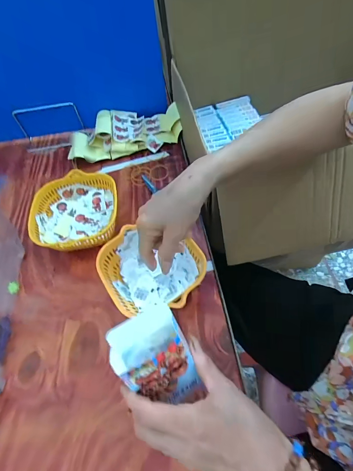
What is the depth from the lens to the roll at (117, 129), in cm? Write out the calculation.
Opposite edges: (71, 140), (181, 124)
True size across the view: about 25.8 cm
Apparent size = sqrt((181 - 71)^2 + (140 - 124)^2) = 111 px
Focal length: about 260 px
Depth = focal length * true size / apparent size = 260 * 25.8 / 111 = 60.4 cm
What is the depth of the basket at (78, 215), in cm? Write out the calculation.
Opposite edges: (29, 209), (117, 209)
True size across the view: about 15.7 cm
Apparent size = 117 - 29 = 88 px
Depth = focal length * true size / apparent size = 260 * 15.7 / 88 = 46.4 cm
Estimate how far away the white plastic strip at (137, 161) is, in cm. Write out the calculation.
Opposite edges: (98, 172), (168, 153)
True size across the view: about 16.2 cm
Apparent size = sqrt((168 - 98)^2 + (172 - 153)^2) = 73 px
Depth = focal length * true size / apparent size = 260 * 16.2 / 73 = 57.7 cm
